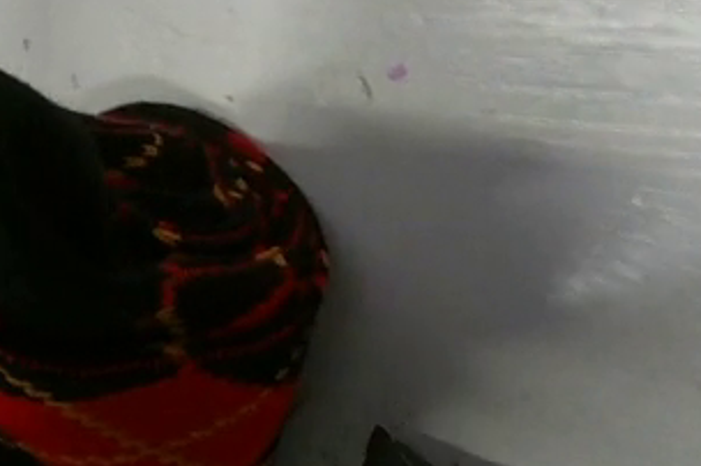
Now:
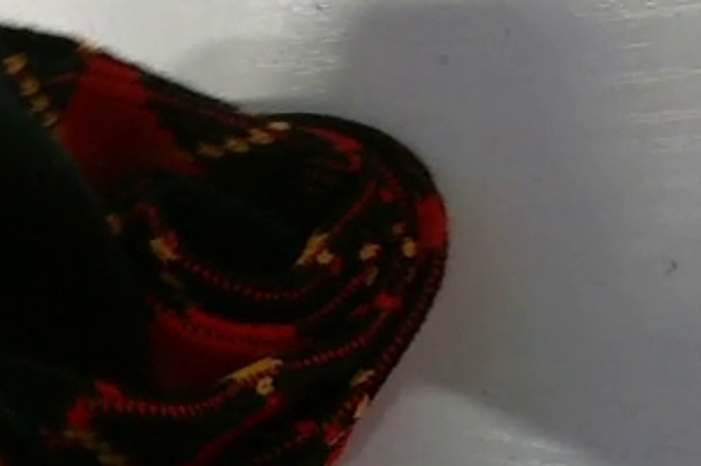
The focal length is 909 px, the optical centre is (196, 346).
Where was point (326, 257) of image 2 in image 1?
moved
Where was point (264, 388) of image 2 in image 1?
moved
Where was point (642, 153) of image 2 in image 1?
out of view
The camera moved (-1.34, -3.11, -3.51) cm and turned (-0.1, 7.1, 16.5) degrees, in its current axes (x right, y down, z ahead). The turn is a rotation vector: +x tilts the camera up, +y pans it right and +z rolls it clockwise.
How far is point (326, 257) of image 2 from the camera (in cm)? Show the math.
In image 1: it moved, so can't triangulate
Estimated depth: about 12.3 cm
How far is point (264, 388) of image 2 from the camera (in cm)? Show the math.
In image 1: it moved, so can't triangulate
Estimated depth: about 11.1 cm
